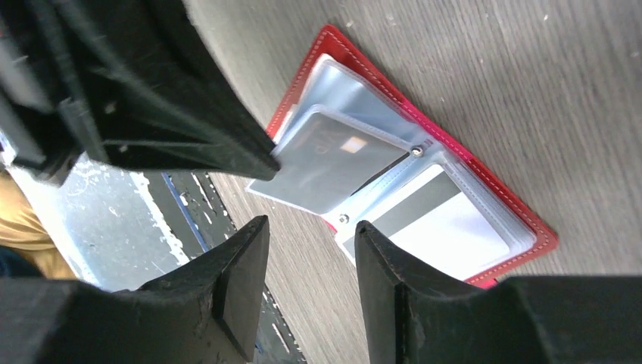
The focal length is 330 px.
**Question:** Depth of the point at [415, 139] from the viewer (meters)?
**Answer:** 0.169 m

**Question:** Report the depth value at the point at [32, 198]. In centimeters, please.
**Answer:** 60.6 cm

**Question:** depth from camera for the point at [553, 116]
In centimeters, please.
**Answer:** 13.8 cm

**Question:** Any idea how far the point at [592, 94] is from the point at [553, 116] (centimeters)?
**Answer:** 1.4 cm

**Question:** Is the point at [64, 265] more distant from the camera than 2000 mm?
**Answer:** No

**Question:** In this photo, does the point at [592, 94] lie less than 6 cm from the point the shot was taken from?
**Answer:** No

